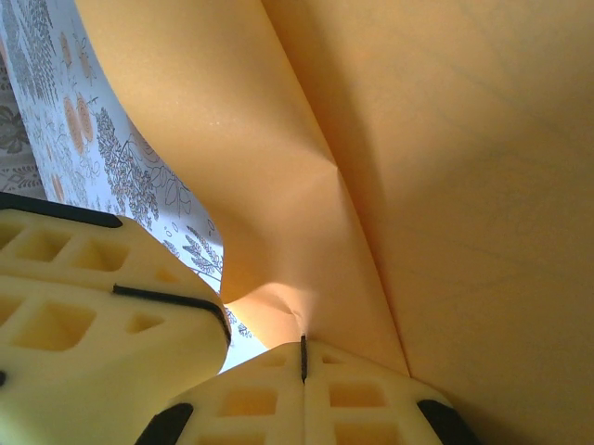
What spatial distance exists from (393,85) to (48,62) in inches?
11.67

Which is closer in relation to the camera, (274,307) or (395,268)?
(395,268)

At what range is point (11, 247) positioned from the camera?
7.5cm

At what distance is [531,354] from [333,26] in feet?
0.20

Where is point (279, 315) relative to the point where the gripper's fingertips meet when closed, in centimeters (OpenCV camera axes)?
(-0.6, -1.1, 0.3)

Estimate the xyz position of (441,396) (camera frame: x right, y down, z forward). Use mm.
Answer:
(25, 31, 64)

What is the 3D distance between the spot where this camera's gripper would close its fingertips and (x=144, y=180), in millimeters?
115

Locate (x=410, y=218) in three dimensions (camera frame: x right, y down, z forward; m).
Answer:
(0.019, -0.001, 0.061)

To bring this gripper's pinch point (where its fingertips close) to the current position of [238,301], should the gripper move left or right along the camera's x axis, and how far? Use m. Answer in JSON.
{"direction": "left", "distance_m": 0.019}

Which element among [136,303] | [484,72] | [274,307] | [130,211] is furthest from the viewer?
[130,211]

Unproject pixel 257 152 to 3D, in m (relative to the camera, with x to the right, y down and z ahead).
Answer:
(-0.009, -0.014, 0.075)

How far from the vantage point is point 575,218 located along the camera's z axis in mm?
43

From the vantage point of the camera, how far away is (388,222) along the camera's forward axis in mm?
65

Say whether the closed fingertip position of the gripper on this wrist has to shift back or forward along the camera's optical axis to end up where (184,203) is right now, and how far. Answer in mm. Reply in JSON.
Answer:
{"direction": "forward", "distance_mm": 41}

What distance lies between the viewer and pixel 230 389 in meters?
0.07

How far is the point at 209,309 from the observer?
76 mm

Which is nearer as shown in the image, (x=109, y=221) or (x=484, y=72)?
(x=484, y=72)

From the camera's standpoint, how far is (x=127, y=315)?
6.8 cm

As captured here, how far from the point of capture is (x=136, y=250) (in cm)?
8.4

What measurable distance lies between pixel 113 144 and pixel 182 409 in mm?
164

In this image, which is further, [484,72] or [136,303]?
[136,303]

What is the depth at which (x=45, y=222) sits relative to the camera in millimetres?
84

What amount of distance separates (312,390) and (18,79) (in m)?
0.53

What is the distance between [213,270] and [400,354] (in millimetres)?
79

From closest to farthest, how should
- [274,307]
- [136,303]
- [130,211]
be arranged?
[136,303]
[274,307]
[130,211]

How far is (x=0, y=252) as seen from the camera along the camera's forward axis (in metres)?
0.07

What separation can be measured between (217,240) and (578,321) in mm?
98
